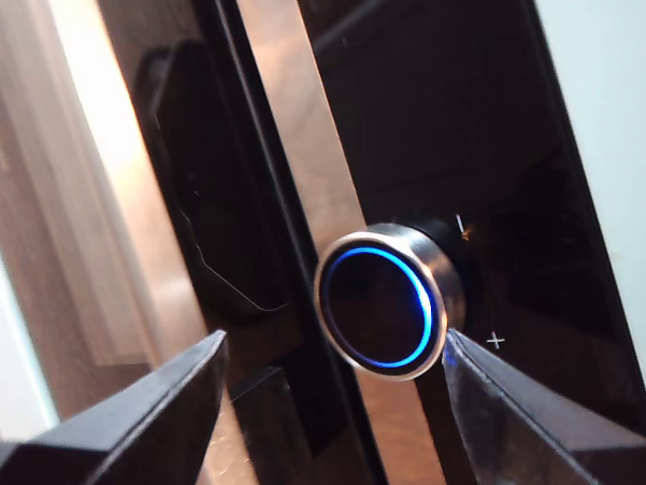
the knob at 385,301 depth (from camera):
6.4 inches
pixel 514,211 vs pixel 91,424 closest:
Pixel 91,424
depth reading for pixel 432,262:
6.0 inches
